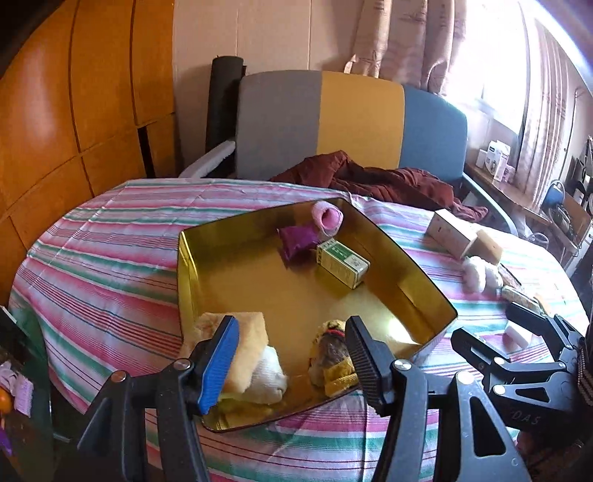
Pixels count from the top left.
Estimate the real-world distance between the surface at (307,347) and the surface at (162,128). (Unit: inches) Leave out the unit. 52.6
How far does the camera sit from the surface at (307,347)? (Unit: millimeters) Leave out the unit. 237
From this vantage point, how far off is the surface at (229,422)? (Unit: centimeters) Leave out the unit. 16.8
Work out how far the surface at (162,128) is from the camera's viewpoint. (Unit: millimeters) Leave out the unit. 980
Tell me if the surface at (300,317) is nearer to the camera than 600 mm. yes
